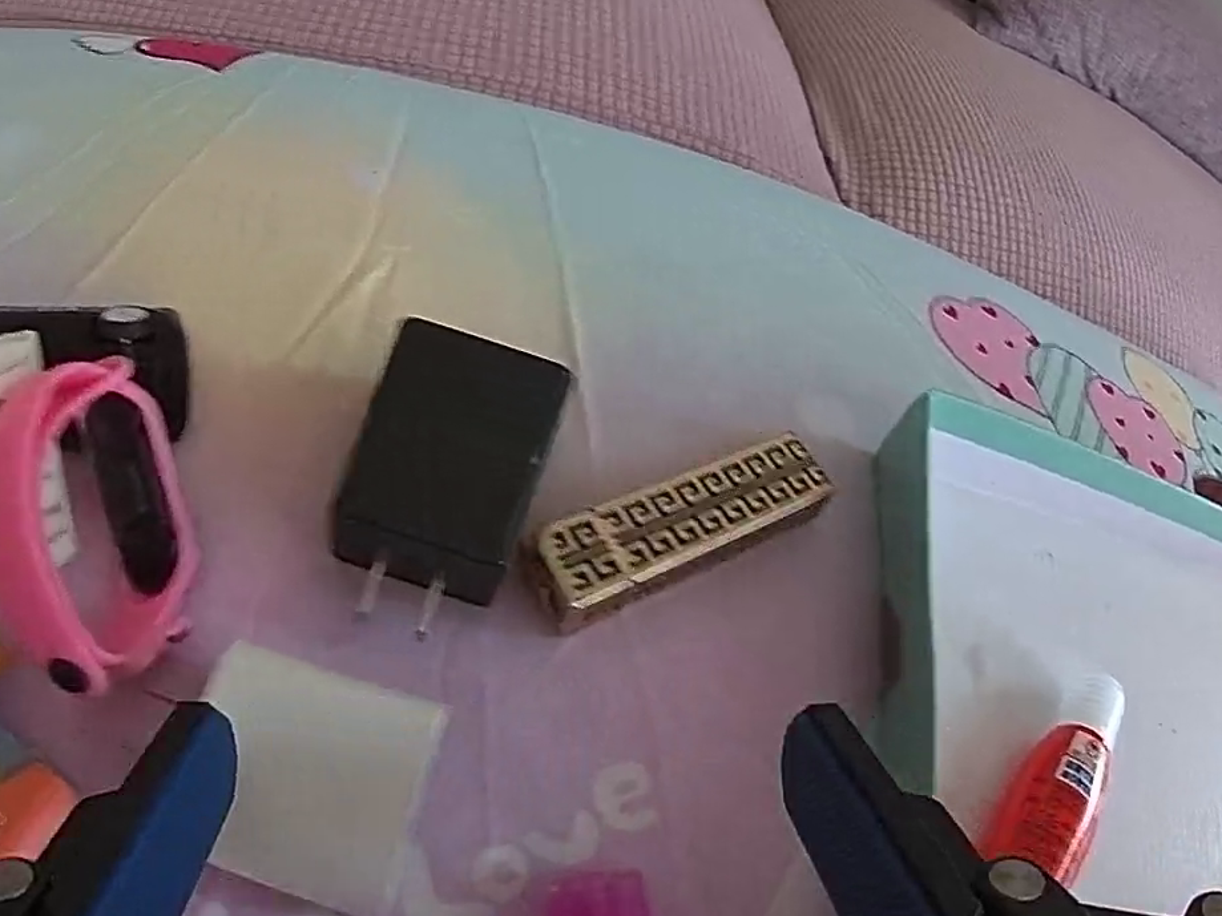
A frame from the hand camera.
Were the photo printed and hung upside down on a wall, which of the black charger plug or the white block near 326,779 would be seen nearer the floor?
The black charger plug
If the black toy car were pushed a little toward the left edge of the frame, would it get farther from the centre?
Yes
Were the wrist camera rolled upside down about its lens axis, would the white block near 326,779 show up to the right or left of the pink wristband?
Left
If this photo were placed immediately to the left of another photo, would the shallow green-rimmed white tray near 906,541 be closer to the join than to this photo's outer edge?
Yes
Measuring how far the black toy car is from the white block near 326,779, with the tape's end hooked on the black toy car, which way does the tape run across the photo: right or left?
Right
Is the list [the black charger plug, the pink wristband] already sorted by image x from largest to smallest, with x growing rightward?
Yes
